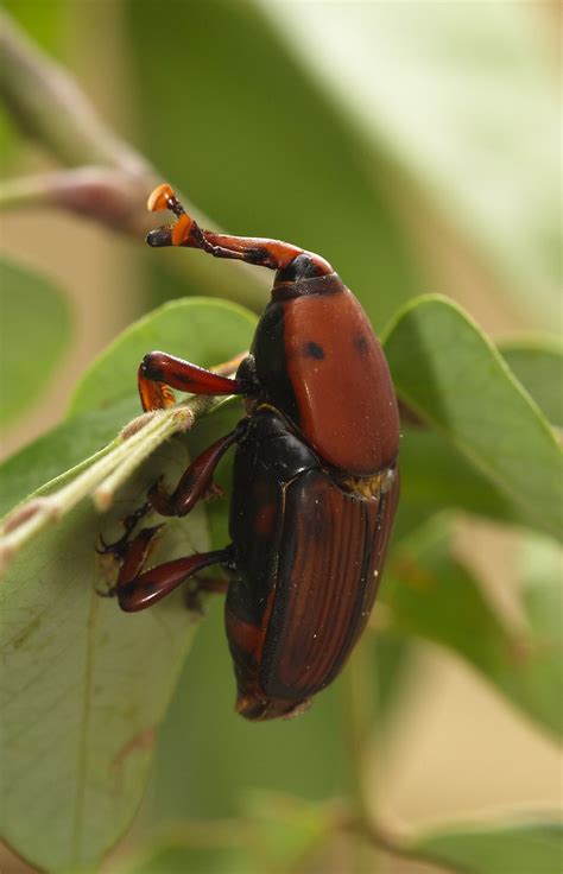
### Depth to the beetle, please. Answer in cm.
Approximately 9.4 cm

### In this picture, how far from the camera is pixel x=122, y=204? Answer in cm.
Approximately 11.6 cm

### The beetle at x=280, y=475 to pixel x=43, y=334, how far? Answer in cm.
Approximately 3.7 cm

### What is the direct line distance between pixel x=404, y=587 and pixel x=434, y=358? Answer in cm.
Approximately 4.5 cm

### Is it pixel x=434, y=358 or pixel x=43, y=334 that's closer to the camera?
Pixel x=434, y=358

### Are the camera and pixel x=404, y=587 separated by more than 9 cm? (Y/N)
Y

